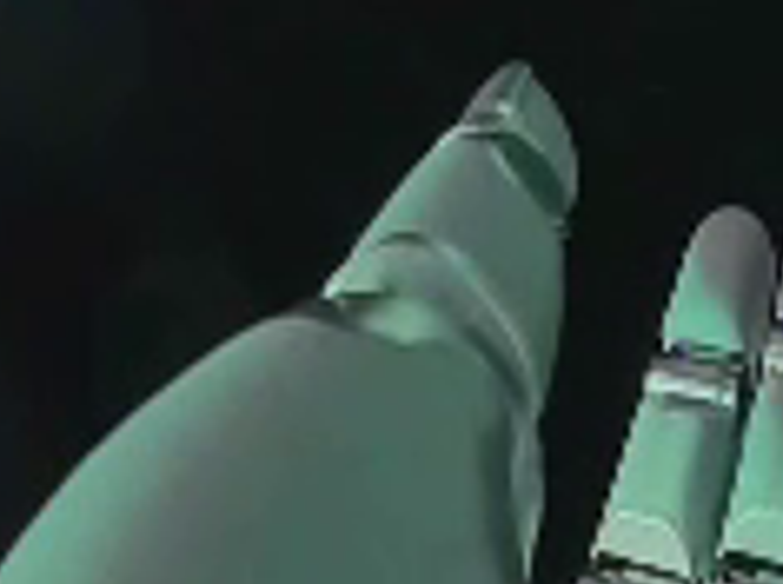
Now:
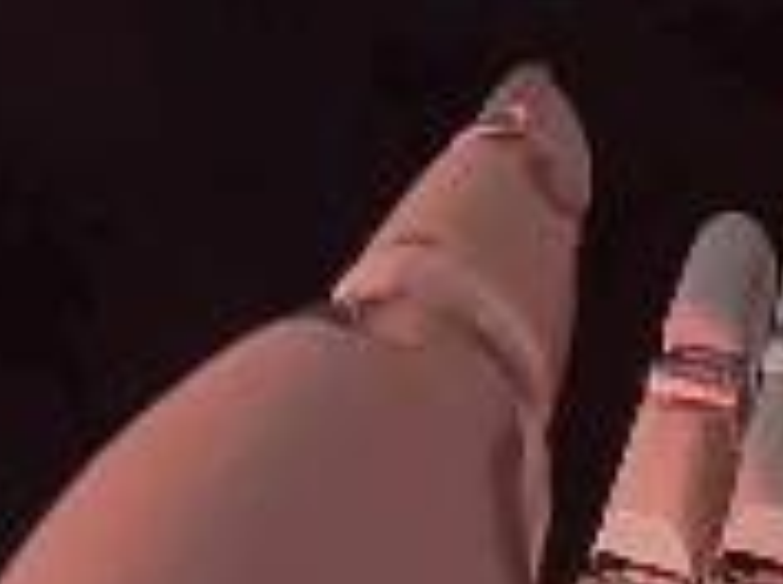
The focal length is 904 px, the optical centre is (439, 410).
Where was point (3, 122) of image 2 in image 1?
[86, 264]
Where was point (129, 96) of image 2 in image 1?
[213, 229]
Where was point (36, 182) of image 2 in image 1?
[124, 324]
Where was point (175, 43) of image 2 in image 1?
[258, 171]
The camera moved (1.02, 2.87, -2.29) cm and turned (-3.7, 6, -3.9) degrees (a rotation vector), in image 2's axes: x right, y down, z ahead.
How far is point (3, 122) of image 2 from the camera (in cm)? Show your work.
Match in image 1: (86, 264)
Lens distortion: too large to triangulate
Estimated depth ~ 68.7 cm
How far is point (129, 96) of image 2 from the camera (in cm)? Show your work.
Match in image 1: (213, 229)
Lens distortion: too large to triangulate
Estimated depth ~ 66.1 cm
